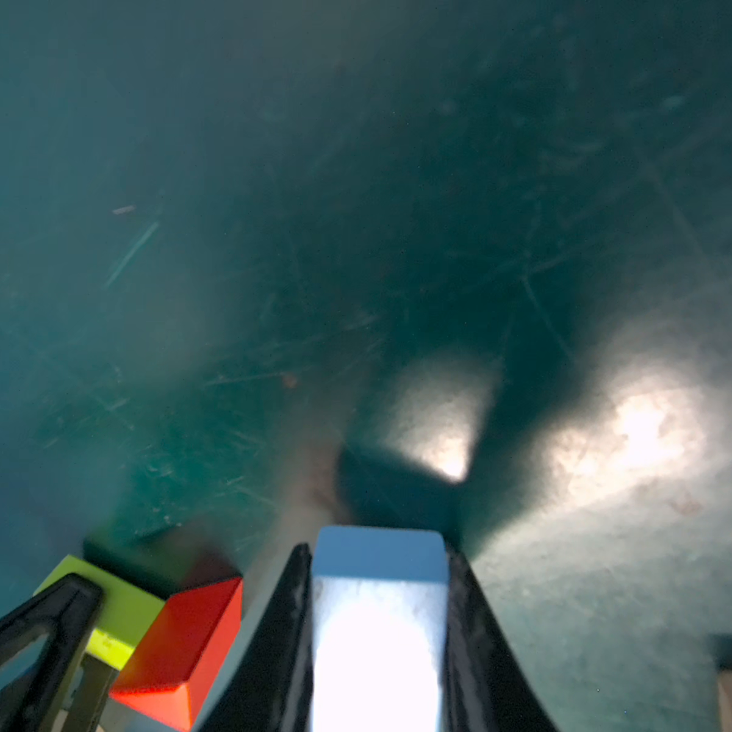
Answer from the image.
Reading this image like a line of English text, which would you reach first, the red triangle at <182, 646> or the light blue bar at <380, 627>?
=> the red triangle
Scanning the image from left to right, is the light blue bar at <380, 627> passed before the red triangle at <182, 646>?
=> no
